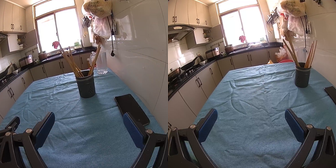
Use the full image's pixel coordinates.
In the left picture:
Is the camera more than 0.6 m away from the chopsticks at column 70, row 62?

No.

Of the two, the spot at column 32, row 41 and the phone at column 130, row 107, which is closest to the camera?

The phone at column 130, row 107.

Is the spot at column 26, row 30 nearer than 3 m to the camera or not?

Yes.

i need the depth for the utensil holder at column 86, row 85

0.344 m.

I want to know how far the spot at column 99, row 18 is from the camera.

0.630 m.

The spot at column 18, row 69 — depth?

1.462 m.

